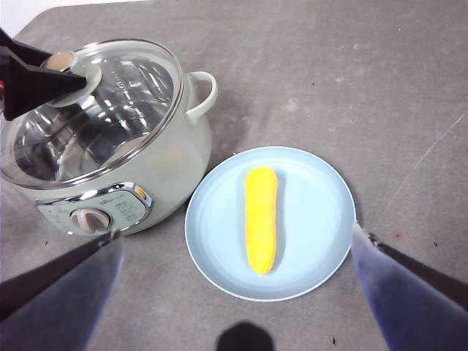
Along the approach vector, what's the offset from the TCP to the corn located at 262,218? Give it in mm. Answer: about 212 mm
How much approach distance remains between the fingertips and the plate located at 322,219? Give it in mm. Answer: about 230 mm
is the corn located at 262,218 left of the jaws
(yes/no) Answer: no
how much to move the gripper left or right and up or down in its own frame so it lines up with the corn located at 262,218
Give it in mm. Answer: 27 mm to the right / 108 mm down
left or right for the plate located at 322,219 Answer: right
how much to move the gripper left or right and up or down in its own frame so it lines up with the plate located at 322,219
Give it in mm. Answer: 98 mm to the right / 119 mm down
